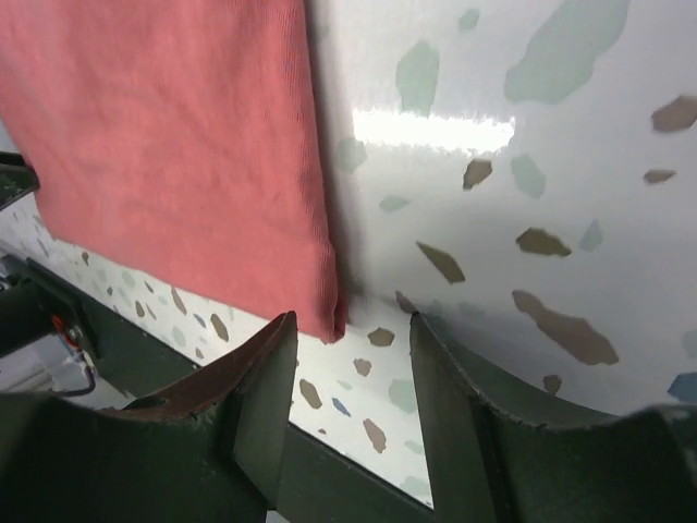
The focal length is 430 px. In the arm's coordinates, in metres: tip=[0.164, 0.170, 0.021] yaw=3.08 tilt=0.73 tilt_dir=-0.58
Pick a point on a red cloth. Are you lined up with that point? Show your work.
Red cloth: pixel (160, 114)
Going straight down, the gripper lands at: (376, 301)
Error right in the picture ≈ -0.091 m
Error up in the picture ≈ 0.060 m
Picture right, in the arm's axes = (cos(yaw), sin(yaw)) = (cos(3.08), sin(3.08)) = (-0.998, 0.062)
Picture up, in the arm's axes = (-sin(yaw), cos(yaw)) = (-0.062, -0.998)
Move = error right × picture right + error up × picture up = -0.091 × (-0.998, 0.062) + 0.060 × (-0.062, -0.998) = (0.087, -0.066) m
Goal = tip + move = (0.164, 0.170) + (0.087, -0.066) = (0.251, 0.104) m
Length of the move = √(0.087² + (-0.066)²) = 0.109 m
Lined up (within 0.02 m)? 0.109 ≥ 0.02, so no
